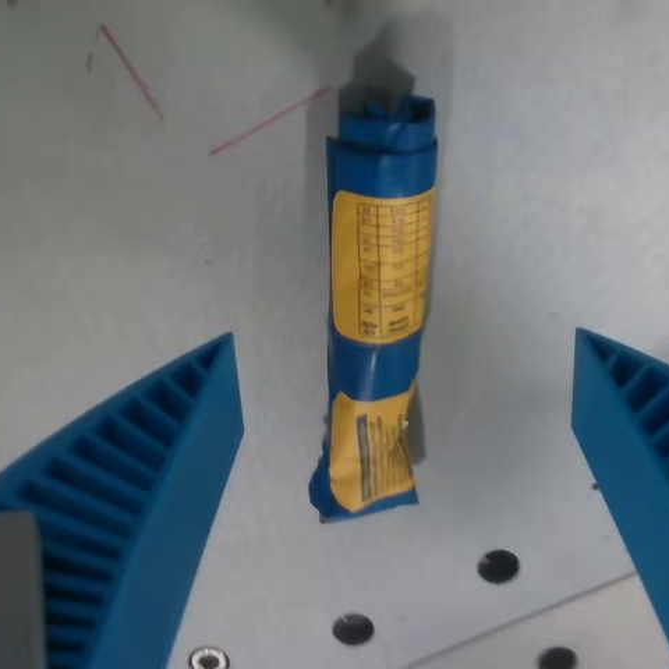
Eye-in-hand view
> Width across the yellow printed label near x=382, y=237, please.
31 mm
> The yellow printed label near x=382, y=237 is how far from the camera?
257 mm
